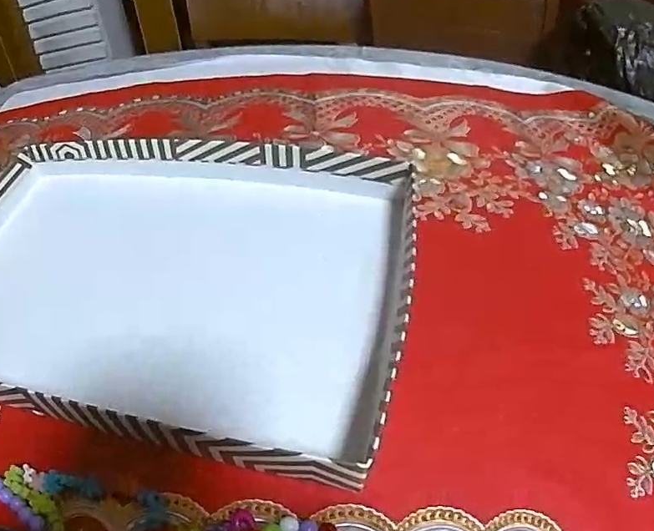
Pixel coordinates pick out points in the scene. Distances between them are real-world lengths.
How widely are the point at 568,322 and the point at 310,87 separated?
35.2 cm

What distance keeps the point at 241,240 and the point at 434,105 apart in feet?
0.907

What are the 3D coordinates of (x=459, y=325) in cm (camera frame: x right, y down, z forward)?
(8.2, 3.4, 30.8)

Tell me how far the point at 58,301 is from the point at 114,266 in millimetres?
46

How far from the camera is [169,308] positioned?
30.6cm

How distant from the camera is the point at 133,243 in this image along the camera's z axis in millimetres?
349

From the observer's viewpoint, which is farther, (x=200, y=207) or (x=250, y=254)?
(x=200, y=207)

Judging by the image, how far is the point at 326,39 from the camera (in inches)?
38.72

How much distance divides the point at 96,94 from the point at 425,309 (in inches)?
18.07

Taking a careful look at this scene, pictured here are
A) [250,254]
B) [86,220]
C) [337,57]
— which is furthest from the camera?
[337,57]

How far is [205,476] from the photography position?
23.4 cm

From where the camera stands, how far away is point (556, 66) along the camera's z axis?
2.903 feet

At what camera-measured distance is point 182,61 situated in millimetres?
587

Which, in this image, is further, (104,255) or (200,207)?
(200,207)

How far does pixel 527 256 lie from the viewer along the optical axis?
13.95 inches

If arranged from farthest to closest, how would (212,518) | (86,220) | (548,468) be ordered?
(86,220)
(548,468)
(212,518)

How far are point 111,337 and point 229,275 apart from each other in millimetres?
85

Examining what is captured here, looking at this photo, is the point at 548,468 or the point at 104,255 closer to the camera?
the point at 548,468

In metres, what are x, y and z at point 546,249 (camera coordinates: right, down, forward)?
(0.165, -0.020, 0.362)

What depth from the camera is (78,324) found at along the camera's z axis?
0.297m

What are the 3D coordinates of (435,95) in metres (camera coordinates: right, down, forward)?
(0.119, -0.185, 0.522)

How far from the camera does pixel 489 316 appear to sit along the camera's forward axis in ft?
1.029

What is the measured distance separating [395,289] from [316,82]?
0.315m
